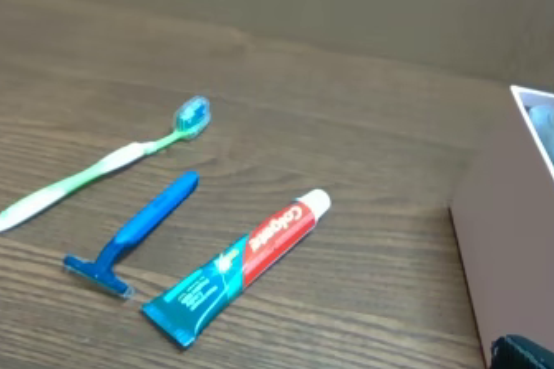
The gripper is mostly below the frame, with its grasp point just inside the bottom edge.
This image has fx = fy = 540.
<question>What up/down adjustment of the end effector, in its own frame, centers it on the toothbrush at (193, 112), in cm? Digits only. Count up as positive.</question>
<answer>-7</answer>
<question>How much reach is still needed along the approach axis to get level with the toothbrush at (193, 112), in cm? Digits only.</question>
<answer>32</answer>
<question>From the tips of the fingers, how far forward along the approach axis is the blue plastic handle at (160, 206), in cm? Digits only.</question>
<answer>22</answer>
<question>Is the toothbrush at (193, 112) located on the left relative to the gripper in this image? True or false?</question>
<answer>True.</answer>
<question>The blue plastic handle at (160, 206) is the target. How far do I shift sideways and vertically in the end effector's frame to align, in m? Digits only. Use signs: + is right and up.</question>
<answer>(-0.04, -0.10)</answer>
